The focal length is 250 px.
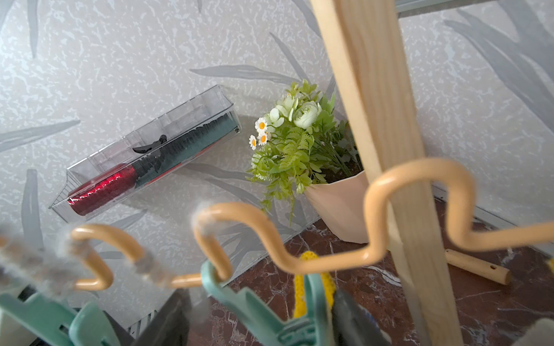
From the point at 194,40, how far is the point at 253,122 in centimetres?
20.7

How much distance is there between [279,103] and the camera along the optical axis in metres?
0.44

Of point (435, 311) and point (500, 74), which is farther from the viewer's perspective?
point (500, 74)

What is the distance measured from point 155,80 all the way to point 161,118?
0.07 metres

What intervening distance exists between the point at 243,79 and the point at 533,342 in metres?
0.58

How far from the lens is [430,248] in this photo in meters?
0.14

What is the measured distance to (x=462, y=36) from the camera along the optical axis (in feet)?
1.25

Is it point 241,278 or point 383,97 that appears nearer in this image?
point 383,97

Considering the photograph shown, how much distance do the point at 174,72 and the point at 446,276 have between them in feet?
1.71

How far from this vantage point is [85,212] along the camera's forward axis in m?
0.43

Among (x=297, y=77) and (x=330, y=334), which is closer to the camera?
(x=330, y=334)

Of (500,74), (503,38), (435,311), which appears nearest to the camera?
(435,311)

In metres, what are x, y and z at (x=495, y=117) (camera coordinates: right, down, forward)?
(0.331, -0.081, 0.410)

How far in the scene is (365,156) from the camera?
11.0 centimetres

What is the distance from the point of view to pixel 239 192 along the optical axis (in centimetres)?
64.0

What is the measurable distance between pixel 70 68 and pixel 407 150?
1.874ft

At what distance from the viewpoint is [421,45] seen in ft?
1.45

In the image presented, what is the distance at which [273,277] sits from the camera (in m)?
0.60

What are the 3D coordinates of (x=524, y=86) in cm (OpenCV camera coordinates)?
(32.3, -10.8, 35.3)

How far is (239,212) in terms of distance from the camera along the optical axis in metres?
0.07

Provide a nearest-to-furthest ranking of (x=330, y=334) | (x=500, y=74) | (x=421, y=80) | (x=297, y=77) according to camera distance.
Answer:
(x=330, y=334) < (x=500, y=74) < (x=421, y=80) < (x=297, y=77)

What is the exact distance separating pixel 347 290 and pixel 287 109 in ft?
1.10

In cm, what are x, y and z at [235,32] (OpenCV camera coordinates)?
(-8.8, -27.5, 50.9)
